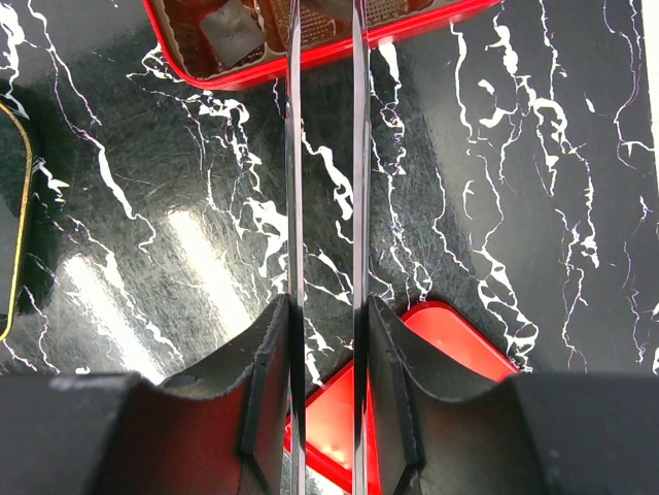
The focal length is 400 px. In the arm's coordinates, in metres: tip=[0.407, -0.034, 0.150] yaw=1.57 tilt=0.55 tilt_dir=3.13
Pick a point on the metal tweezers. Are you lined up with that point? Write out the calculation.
Metal tweezers: pixel (360, 33)
Where the gripper would land: (330, 217)
Offset right in the picture ~ 0.012 m
Offset up in the picture ~ 0.093 m
Picture right, in the arm's axes = (cos(yaw), sin(yaw)) = (cos(1.57), sin(1.57)) = (0.001, 1.000)
Picture up, in the arm's axes = (-sin(yaw), cos(yaw)) = (-1.000, 0.001)
Move = offset right * picture right + offset up * picture up = 0.012 * (0.001, 1.000) + 0.093 * (-1.000, 0.001) = (-0.093, 0.012) m
New position = tip + move = (0.407, -0.034) + (-0.093, 0.012) = (0.314, -0.022) m
Distance to move = sqrt((-0.093)**2 + 0.012**2) = 0.094 m
Lined up (within 0.02 m)? 0.094 >= 0.02, so no
